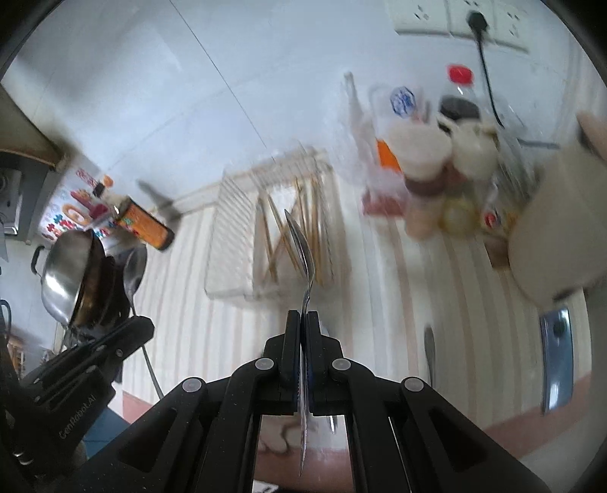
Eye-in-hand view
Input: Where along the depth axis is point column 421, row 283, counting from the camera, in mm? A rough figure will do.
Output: It's roughly 297 mm from the lens.
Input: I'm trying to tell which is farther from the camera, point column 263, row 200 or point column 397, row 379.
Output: The more distant is point column 263, row 200.
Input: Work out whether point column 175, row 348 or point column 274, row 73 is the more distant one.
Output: The more distant is point column 175, row 348.
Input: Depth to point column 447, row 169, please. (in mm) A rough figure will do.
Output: Somewhere near 210 mm.
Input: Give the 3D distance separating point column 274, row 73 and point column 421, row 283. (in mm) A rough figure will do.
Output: Somewhere around 373 mm.
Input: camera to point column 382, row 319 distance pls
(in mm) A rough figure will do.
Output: About 297 mm from the camera.
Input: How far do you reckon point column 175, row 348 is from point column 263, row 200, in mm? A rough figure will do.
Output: About 349 mm.
